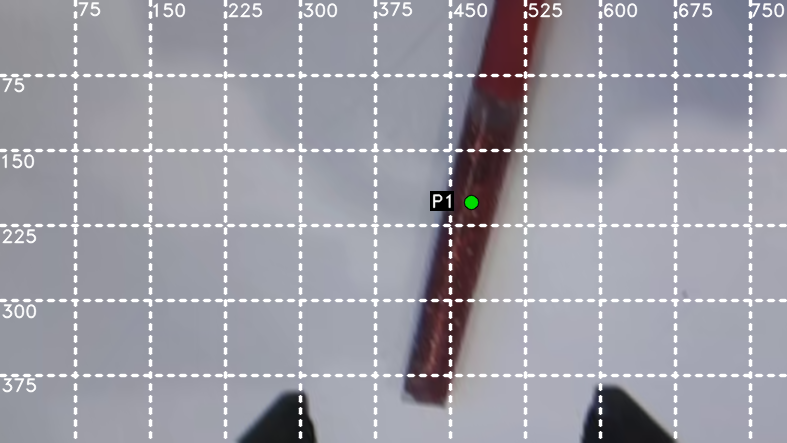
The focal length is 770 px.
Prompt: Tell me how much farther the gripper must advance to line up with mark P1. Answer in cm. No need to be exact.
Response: 9 cm

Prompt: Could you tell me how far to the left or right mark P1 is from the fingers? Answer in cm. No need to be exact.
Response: right: 1 cm

